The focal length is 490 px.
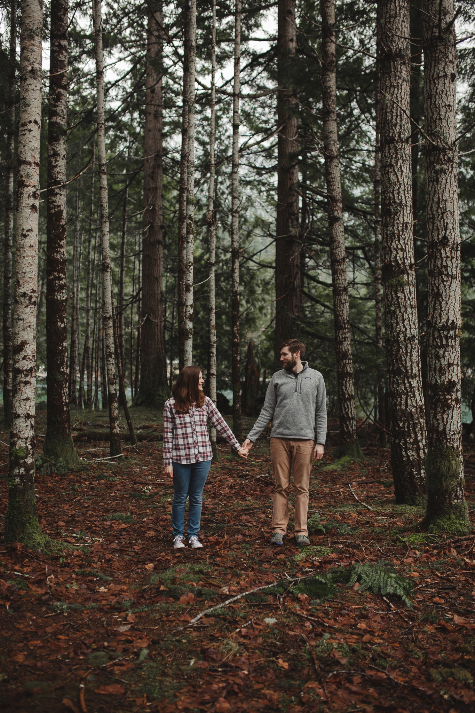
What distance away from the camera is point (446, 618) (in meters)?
3.67

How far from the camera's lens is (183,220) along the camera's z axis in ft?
38.2

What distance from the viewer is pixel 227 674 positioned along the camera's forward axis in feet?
9.98

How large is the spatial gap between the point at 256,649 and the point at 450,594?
179 centimetres

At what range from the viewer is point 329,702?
9.11ft

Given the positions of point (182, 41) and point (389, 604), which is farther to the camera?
point (182, 41)

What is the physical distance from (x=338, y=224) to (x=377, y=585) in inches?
313

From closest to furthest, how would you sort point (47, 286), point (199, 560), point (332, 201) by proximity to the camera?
1. point (199, 560)
2. point (47, 286)
3. point (332, 201)

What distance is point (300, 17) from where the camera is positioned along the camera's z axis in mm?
13219

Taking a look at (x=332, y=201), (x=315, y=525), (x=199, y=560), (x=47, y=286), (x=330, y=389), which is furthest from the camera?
(x=330, y=389)

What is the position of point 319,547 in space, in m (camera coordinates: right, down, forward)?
(0.88, 2.03, 5.24)

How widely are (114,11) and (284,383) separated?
10.4 metres

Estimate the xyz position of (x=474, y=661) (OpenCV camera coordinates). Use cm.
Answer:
(148, 191, 309)

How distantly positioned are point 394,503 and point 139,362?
1940 centimetres

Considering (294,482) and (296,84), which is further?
(296,84)

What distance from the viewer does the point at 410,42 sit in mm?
5926

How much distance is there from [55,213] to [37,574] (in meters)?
6.03

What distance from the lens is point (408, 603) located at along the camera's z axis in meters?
3.88

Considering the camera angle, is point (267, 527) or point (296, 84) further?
point (296, 84)

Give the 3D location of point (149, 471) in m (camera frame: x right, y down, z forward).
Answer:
(-1.69, 2.19, 9.44)

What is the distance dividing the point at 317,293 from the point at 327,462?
31.5ft

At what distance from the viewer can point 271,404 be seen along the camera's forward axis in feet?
18.8

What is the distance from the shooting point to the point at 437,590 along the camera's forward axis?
4125 millimetres
